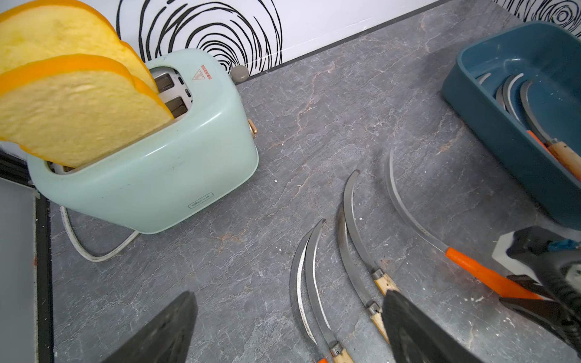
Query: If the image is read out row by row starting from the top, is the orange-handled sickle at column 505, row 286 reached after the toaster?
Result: yes
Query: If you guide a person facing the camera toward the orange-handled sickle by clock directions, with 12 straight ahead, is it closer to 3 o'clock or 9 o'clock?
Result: 9 o'clock
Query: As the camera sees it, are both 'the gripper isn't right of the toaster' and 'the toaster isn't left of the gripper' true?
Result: no
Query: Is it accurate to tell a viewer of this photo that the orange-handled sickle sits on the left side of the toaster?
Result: no
